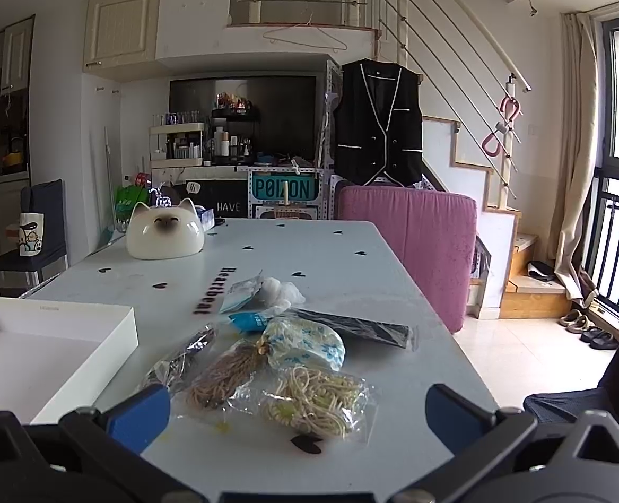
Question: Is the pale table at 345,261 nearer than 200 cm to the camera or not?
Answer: yes

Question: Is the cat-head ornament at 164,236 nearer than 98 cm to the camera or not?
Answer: yes

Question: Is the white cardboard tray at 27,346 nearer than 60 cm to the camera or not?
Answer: yes

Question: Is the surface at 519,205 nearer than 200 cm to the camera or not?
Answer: no

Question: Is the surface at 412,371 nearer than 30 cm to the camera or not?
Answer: no

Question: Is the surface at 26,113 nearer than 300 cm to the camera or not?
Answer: yes

